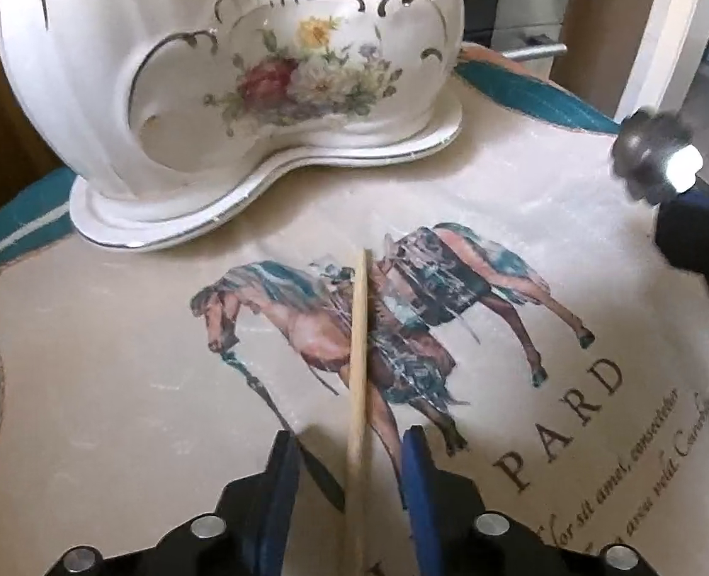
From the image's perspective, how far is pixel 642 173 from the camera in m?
0.09

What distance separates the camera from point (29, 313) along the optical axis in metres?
0.15

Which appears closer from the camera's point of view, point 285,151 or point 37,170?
point 285,151

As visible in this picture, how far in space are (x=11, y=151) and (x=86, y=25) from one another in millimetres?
316

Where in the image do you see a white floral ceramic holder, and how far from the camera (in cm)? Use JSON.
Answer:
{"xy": [239, 61], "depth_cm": 11.8}

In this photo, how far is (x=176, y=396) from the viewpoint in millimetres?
134

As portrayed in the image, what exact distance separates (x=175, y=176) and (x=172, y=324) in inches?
2.12

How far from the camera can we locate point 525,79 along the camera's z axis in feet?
0.86

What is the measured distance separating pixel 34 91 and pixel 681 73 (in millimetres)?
1318

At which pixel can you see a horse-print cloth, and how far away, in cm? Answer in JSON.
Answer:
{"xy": [494, 365], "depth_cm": 14.0}

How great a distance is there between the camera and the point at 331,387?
136mm

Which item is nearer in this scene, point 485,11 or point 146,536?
point 146,536

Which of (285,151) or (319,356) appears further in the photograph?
(285,151)

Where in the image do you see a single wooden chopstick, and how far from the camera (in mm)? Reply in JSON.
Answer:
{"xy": [358, 436], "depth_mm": 126}

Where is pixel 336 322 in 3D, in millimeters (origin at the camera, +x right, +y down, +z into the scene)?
(-6, 12, 150)

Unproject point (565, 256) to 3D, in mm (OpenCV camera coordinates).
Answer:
(88, -15, 168)

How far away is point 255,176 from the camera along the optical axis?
162 millimetres

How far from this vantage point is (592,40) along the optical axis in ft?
2.28

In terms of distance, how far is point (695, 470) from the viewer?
111 mm

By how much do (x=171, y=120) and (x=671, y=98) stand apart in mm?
1312
